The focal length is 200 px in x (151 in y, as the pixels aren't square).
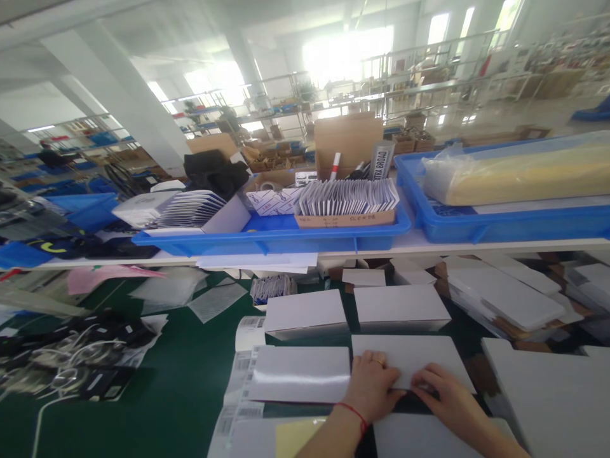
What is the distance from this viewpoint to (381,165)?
0.918 feet

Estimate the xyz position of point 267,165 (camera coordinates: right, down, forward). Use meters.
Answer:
(-0.688, -1.575, 3.863)

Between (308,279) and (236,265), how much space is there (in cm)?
51.7

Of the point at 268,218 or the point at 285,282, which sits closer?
the point at 268,218

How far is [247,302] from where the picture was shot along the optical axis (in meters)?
0.800

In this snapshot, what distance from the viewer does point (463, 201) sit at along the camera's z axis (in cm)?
30.5

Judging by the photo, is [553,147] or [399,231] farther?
[553,147]

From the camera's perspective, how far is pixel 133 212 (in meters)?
0.472

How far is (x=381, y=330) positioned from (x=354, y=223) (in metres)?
0.547

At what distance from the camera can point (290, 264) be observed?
322 mm

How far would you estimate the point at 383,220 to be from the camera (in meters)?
0.247

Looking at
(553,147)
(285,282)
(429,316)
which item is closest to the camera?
(553,147)

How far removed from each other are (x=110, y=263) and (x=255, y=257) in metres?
0.400

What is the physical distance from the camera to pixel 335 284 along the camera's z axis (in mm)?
762

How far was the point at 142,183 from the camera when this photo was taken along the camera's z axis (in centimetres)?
155.2

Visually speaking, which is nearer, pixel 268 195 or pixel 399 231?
pixel 399 231

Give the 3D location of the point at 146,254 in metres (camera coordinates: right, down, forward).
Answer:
(-0.419, 0.091, 0.559)

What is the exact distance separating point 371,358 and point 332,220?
1.400 feet

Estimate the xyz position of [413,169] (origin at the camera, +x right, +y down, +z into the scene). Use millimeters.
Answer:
(203, -147, 367)

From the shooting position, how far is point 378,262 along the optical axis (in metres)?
0.692

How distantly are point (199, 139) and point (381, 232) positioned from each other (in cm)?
47.7

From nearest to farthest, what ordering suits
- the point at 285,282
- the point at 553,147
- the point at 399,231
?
1. the point at 399,231
2. the point at 553,147
3. the point at 285,282

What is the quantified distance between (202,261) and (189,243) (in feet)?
0.183
